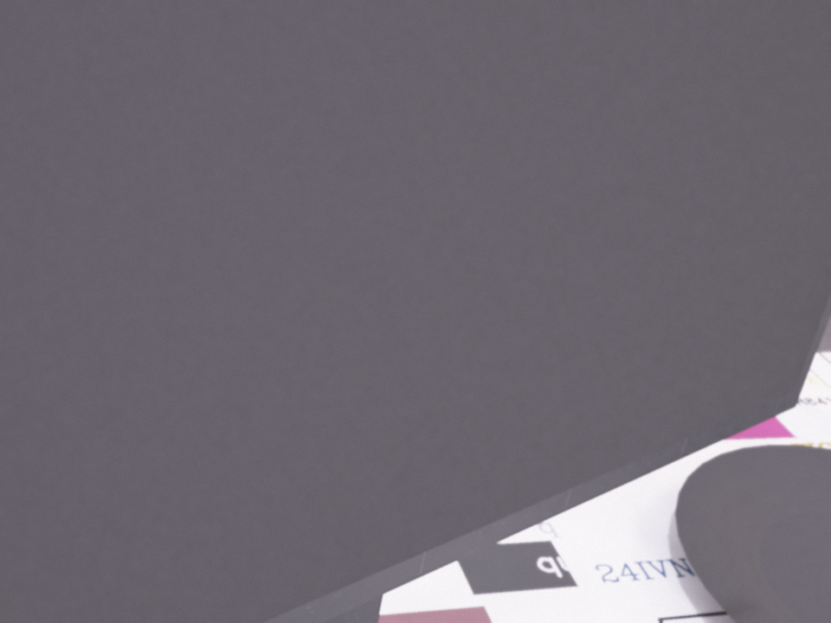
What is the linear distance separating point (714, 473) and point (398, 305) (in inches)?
17.63

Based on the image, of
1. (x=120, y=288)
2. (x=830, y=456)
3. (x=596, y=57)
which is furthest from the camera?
(x=830, y=456)

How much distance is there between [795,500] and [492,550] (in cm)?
20.9

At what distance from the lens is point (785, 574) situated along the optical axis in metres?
0.609

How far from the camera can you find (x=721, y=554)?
1.975 feet

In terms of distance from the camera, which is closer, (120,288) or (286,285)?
(120,288)

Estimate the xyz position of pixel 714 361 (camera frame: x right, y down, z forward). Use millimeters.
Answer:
(110, 18, 402)

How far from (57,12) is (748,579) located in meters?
0.512

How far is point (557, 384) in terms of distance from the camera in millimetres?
337

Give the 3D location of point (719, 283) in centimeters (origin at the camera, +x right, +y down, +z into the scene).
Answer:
(10.5, -1.0, 37.8)

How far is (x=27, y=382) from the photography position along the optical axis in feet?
0.690

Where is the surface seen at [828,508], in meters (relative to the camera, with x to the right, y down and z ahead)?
(0.255, 0.121, 0.674)

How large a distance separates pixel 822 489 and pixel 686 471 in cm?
8.4

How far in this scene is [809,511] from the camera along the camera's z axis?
669 mm

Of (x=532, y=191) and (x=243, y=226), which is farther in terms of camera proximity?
(x=532, y=191)

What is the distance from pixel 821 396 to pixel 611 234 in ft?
1.843

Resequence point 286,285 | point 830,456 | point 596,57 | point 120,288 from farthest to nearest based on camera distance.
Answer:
point 830,456 → point 596,57 → point 286,285 → point 120,288

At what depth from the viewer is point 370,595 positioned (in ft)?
1.058

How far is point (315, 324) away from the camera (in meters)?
0.255

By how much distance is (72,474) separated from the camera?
0.228m

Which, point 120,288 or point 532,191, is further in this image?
point 532,191

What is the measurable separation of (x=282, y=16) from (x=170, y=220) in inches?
1.78

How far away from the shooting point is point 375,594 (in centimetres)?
32.4
